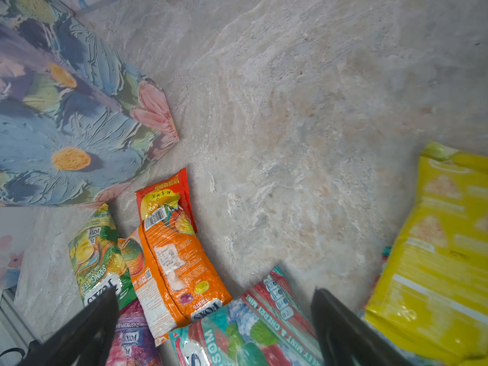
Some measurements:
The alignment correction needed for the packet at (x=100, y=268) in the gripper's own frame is 0.182 meters left and 0.176 meters down.
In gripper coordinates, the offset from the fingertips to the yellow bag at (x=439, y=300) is 0.145 meters right, 0.034 meters down and 0.023 meters forward.
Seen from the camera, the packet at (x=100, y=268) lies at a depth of 0.331 meters.
